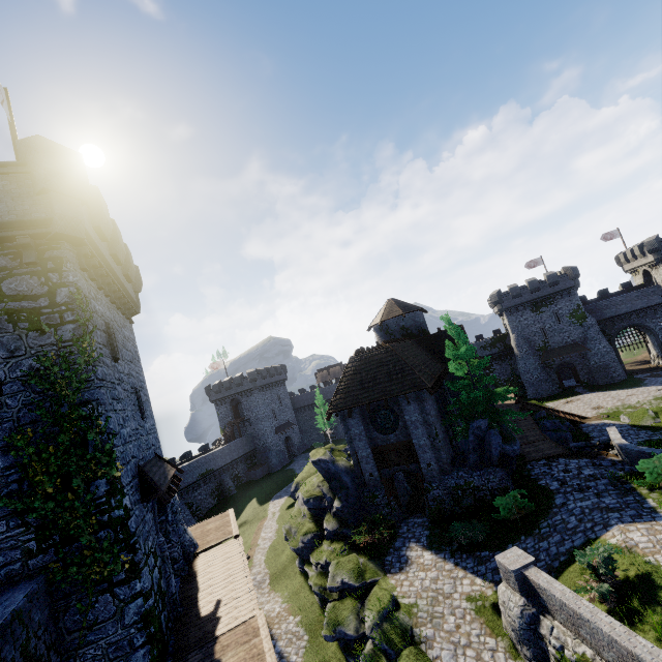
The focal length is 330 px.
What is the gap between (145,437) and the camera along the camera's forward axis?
50.8ft

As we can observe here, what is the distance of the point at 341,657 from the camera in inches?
600

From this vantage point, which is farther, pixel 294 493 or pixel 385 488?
pixel 294 493

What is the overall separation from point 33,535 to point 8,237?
8.93 m

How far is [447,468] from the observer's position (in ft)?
64.7

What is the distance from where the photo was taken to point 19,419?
32.0ft

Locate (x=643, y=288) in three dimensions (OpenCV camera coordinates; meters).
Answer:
(47.38, -6.50, 50.12)

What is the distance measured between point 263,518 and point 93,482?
101 feet

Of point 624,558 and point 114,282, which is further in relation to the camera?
point 114,282

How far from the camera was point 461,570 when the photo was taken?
15.2 m

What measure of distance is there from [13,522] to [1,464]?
5.38 feet

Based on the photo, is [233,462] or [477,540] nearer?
[477,540]

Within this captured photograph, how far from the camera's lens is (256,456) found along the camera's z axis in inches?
2255

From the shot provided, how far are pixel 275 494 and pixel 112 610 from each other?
3434cm

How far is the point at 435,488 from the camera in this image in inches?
771

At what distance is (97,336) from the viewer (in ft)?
39.0

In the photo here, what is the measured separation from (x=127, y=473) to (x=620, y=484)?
65.8 ft

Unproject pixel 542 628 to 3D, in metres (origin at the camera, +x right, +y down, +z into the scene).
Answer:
(6.82, 9.59, 10.67)

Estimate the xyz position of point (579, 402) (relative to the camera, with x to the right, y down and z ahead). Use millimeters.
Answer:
(30203, 8728, 40188)

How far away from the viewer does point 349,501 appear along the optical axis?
21.2 metres

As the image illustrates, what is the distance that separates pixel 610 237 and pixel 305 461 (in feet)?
201

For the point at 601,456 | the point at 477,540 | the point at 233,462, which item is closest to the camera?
the point at 477,540

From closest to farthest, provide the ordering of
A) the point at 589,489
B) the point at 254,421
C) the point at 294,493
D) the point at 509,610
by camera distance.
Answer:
the point at 509,610 → the point at 589,489 → the point at 294,493 → the point at 254,421
